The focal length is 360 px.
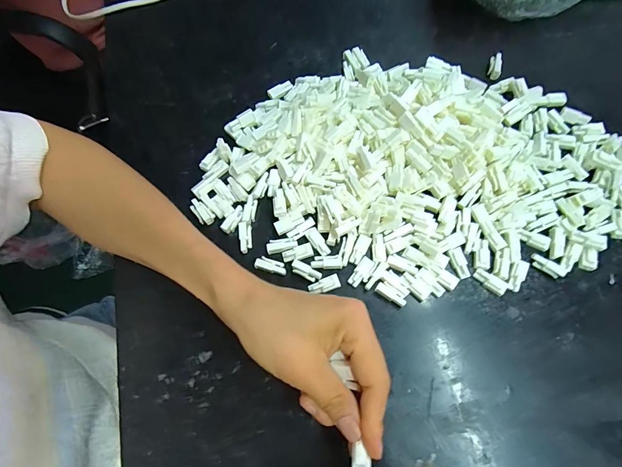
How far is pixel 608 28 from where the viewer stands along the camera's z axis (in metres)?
0.375

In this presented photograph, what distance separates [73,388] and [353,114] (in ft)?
1.053

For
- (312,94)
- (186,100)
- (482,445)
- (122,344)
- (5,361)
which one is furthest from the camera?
(186,100)

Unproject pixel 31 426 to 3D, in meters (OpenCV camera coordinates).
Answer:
(-0.174, 0.120, 0.222)

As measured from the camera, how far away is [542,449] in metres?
0.246

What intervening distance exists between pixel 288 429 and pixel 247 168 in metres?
0.209

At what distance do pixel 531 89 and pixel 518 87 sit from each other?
0.013 metres

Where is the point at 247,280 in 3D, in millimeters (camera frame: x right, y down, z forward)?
(-41, 30, 231)

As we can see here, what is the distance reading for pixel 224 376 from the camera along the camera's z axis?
0.875 feet

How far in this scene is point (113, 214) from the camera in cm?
27.8

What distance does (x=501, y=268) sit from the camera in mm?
280

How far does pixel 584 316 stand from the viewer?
0.899 feet

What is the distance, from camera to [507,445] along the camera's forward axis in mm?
246

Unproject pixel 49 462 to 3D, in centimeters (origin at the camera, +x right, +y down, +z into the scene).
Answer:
(-16.7, 14.6, 22.7)

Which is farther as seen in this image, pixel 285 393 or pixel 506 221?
pixel 506 221

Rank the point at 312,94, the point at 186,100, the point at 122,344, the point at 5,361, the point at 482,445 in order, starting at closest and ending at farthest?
the point at 5,361 → the point at 482,445 → the point at 122,344 → the point at 312,94 → the point at 186,100

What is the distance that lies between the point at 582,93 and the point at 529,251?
18.4 cm

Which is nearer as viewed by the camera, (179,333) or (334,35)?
(179,333)

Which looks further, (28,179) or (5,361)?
(28,179)

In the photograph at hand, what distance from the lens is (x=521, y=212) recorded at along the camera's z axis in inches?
11.53

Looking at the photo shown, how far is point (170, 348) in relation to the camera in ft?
0.904

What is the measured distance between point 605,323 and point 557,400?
71 mm

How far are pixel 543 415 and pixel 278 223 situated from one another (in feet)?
0.788
